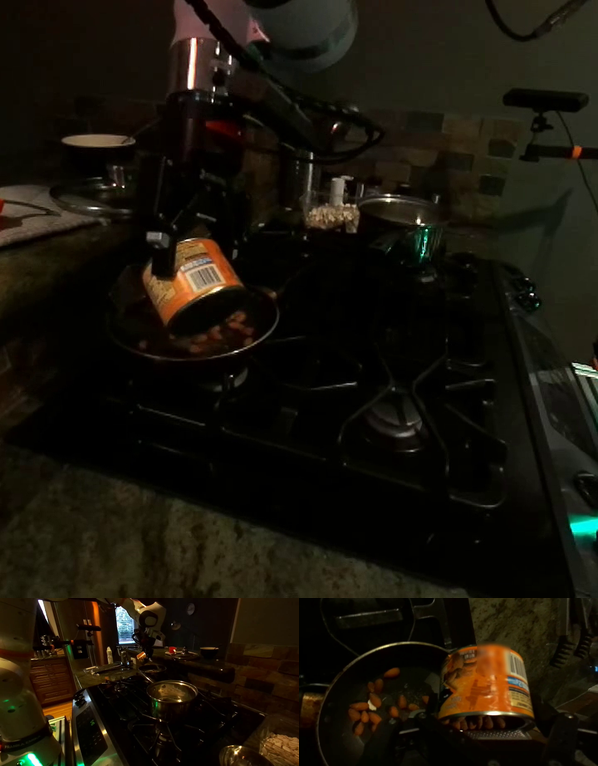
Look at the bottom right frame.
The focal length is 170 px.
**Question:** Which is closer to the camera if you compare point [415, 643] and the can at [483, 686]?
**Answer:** the can at [483, 686]

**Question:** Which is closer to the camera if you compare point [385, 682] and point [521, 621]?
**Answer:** point [385, 682]

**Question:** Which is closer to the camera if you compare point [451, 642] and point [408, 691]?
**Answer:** point [408, 691]

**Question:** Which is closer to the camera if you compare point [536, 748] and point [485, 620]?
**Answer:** point [536, 748]

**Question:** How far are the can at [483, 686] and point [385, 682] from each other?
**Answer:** 0.149 m

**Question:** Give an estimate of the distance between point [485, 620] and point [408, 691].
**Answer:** 0.220 m

